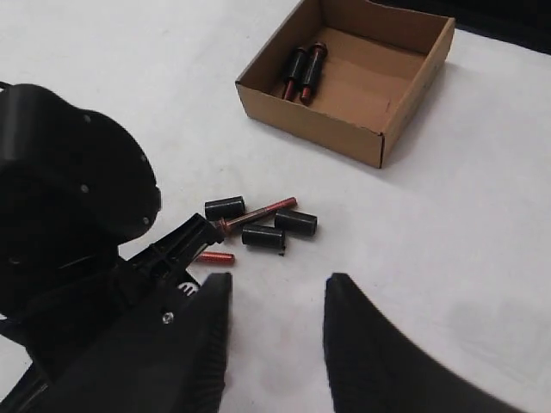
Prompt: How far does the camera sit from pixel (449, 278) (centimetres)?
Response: roughly 31.9 centimetres

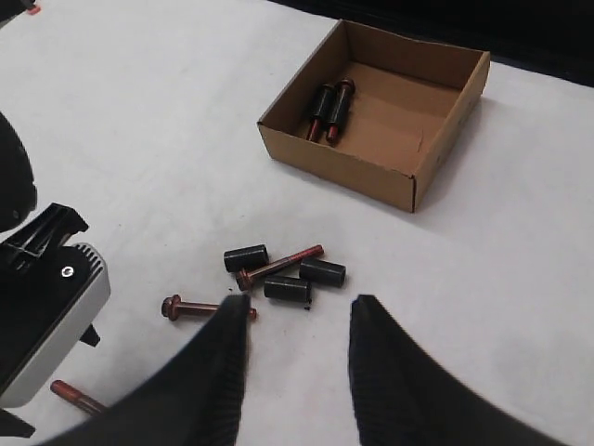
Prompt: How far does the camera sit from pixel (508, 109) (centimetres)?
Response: roughly 40.9 centimetres

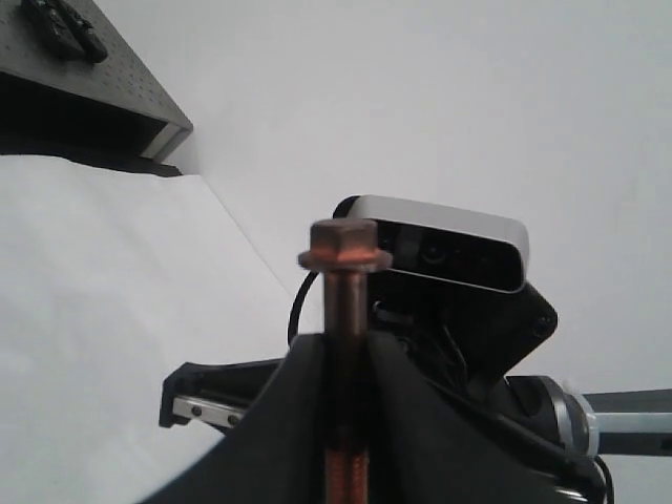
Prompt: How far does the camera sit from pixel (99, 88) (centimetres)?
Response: roughly 64.2 centimetres

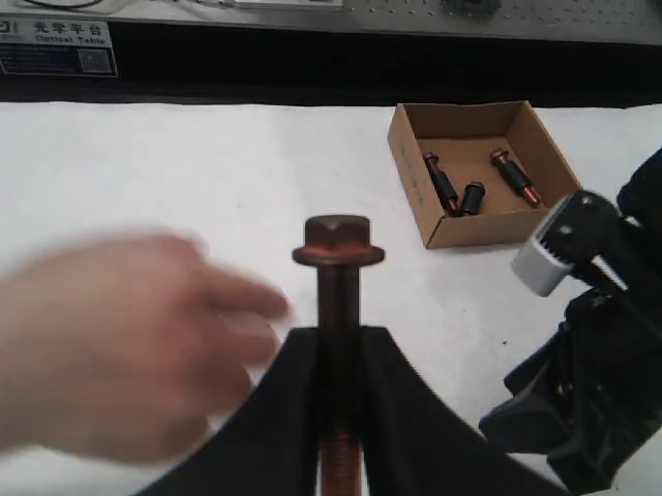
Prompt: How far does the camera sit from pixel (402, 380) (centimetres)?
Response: roughly 9.0 centimetres

